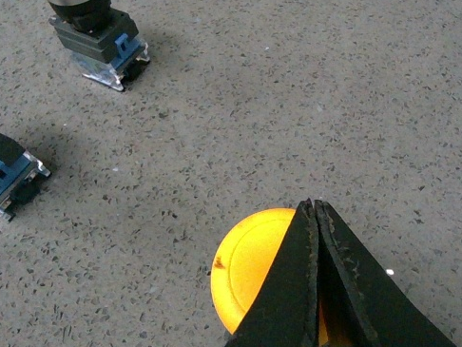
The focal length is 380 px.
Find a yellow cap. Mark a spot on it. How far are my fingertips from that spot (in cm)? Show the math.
Where the fingertips would meet: pixel (299, 213), depth ~ 10.0 cm
Yellow cap: pixel (246, 252), depth ~ 10.1 cm
Ahead = object depth - fingertip depth = 10.1 - 10.0 = 0.1 cm
Right of the fingertips ~ -1.4 cm
Down from the fingertips ~ 1.1 cm
Straight-line distance = sqrt(ahead**2 + right**2 + down**2) = sqrt(0.1**2 + (-1.4)**2 + 1.1**2) = 1.8 cm
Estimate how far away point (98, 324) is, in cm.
15.8
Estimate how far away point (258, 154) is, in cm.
20.4
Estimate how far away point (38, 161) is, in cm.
18.2
